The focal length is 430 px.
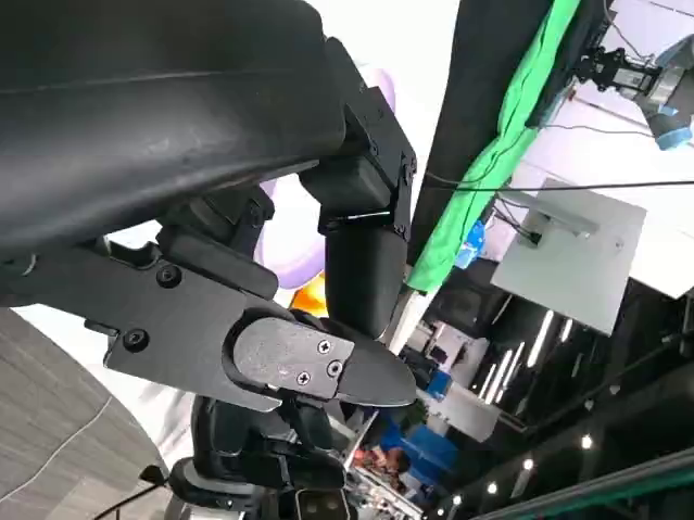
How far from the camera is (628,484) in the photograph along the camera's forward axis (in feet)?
9.33

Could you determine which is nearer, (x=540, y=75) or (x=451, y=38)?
(x=451, y=38)

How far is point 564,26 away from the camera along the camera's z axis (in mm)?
657

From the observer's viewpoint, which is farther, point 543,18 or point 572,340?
point 572,340

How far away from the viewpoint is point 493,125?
2.085 ft

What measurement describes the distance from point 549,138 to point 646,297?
3127mm

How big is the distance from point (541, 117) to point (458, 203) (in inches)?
14.87

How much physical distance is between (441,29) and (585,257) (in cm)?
101.4

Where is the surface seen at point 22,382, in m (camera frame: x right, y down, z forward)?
(-0.811, 0.308, 1.065)

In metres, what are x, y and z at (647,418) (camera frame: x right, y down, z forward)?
(2.285, 1.212, 3.182)

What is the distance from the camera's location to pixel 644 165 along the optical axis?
1.74m

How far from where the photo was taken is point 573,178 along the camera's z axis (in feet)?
6.30

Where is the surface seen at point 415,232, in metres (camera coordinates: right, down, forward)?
(0.140, -0.056, 0.880)

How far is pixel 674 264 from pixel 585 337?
3307mm

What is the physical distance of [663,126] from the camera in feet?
3.43

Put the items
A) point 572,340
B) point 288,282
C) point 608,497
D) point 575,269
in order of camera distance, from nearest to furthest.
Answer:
1. point 288,282
2. point 575,269
3. point 608,497
4. point 572,340

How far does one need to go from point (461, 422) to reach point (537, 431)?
0.88 meters

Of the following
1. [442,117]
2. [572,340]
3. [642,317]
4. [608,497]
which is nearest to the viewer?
[442,117]

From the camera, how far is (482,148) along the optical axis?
672mm

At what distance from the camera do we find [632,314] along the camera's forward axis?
13.481 feet

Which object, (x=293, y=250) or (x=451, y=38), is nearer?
(x=293, y=250)

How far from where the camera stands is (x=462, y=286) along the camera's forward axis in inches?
84.78

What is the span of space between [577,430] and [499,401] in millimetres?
1365
